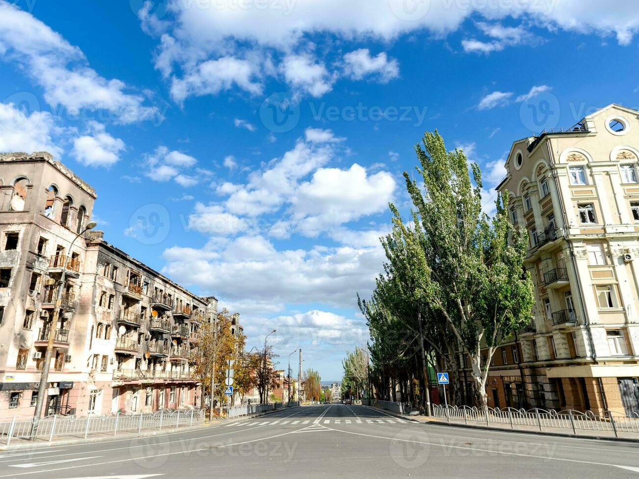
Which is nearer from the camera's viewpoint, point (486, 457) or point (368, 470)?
point (368, 470)

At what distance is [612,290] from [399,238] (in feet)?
49.2

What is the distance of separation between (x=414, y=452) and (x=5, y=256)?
29833 mm

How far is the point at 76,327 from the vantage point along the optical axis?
33.0 meters

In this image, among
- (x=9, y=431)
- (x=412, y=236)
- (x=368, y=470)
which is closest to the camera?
(x=368, y=470)

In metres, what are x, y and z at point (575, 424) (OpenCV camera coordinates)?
(14.09, 10.17, 22.21)

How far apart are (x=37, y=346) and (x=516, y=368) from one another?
37259 millimetres

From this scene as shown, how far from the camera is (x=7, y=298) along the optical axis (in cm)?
2717

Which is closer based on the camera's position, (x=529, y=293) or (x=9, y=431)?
(x=9, y=431)

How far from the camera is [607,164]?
95.0 ft

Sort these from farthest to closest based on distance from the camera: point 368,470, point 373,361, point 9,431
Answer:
point 373,361 → point 9,431 → point 368,470

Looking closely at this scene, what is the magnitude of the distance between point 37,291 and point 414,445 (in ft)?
93.1

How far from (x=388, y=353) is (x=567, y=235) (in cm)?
2538

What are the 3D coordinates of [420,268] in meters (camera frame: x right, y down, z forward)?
(7.27, 2.07, 29.00)

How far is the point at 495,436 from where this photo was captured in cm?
1817

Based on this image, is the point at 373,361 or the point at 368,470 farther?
the point at 373,361

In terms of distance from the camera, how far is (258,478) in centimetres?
919

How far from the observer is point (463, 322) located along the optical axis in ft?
93.6

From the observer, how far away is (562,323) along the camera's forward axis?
89.8 ft

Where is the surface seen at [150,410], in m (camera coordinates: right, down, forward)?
(-17.69, 17.93, 41.74)

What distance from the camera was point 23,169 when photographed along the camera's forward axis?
30.1 m

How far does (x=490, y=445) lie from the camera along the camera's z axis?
49.0 feet

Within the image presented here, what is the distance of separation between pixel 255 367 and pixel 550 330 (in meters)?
37.3
